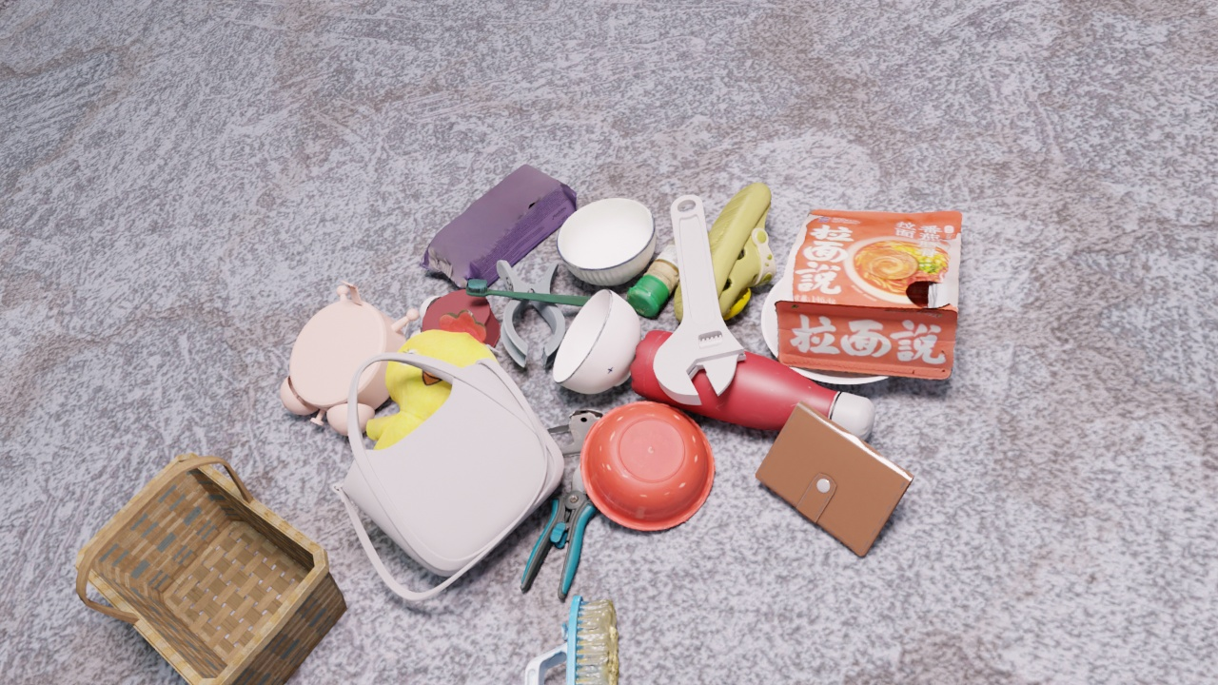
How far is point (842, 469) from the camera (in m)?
0.768
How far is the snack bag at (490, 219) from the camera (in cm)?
111.6
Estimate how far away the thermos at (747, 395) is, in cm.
85.3
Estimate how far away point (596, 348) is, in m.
0.893
